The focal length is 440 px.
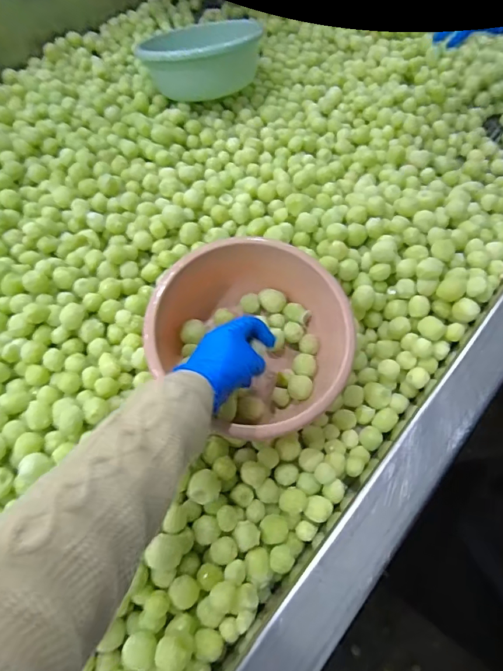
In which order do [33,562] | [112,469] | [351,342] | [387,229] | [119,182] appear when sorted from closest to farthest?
[33,562]
[112,469]
[351,342]
[387,229]
[119,182]

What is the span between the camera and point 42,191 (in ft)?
2.373

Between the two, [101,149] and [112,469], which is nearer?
[112,469]

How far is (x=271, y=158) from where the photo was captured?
2.531 ft

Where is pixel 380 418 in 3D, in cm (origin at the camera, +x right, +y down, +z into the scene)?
(16.8, 10.8, 57.7)

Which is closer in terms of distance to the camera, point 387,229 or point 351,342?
point 351,342

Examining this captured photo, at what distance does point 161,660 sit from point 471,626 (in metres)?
0.453

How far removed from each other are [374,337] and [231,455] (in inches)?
10.43

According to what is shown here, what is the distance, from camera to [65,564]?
25.3 centimetres

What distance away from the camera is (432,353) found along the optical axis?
58.6 centimetres

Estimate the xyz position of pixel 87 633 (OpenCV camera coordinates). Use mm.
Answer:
(-94, 171, 255)

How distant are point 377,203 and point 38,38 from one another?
0.837 meters

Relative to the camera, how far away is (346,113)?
0.858 metres

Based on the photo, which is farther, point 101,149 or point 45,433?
point 101,149

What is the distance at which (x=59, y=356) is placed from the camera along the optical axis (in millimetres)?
570

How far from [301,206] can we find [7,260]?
432mm

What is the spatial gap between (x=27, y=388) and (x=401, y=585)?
997mm

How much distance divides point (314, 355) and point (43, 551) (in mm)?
402

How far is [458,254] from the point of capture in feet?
2.056

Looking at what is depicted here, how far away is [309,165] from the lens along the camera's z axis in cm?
74.8

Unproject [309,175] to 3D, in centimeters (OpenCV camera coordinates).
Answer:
(9.3, -25.6, 71.1)

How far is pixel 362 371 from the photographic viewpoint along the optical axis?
2.005 ft

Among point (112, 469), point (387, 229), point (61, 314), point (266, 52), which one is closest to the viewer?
point (112, 469)
